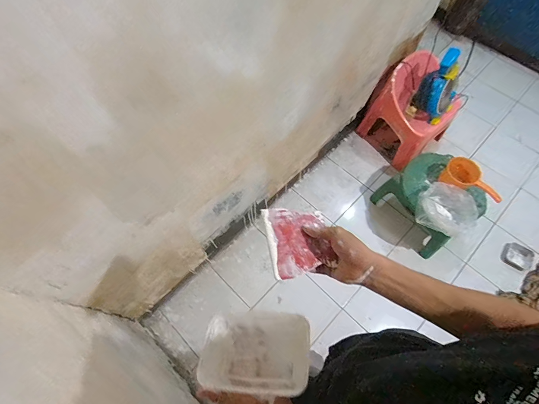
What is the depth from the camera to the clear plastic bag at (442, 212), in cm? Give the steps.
Opposite edges: (419, 197), (476, 221)
True size across the line of sight: about 26.6 cm
Size in the image = sqrt((476 - 419)^2 + (221 - 197)^2) = 62 px
Focal length: about 310 px
Depth = focal length * true size / size in the image = 310 * 26.6 / 62 = 133.0 cm
